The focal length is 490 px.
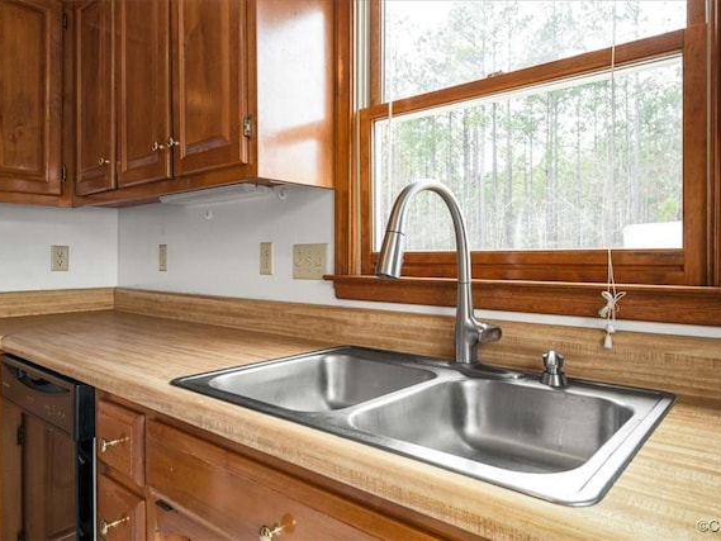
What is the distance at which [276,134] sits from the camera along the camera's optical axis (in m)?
1.27

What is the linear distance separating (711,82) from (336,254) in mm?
949

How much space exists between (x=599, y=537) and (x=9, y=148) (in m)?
2.13

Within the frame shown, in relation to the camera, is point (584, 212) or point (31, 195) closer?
point (584, 212)

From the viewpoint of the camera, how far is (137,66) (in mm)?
1574

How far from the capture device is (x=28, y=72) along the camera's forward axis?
1.84 metres

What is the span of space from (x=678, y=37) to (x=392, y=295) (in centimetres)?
82

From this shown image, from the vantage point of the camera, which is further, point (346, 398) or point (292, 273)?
point (292, 273)

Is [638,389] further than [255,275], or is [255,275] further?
[255,275]

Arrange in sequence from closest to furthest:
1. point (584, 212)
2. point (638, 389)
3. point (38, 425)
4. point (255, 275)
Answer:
1. point (638, 389)
2. point (584, 212)
3. point (38, 425)
4. point (255, 275)

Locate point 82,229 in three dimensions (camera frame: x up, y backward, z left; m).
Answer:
(0.19, -2.27, 1.28)

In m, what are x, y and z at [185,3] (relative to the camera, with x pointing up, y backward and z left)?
(0.76, -1.39, 0.50)

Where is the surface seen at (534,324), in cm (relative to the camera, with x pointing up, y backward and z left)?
(-12, -104, -37)

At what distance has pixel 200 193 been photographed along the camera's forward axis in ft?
5.11

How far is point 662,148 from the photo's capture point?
3.14ft

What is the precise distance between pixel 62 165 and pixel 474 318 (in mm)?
1730

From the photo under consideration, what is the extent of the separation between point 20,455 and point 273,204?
1064 millimetres

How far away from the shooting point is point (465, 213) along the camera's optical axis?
124cm

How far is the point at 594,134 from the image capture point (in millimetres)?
1042

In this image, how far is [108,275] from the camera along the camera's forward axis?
7.72 feet

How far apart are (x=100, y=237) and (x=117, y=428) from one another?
5.17 ft

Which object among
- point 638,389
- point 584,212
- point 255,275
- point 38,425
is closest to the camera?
point 638,389

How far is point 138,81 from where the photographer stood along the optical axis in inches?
61.7
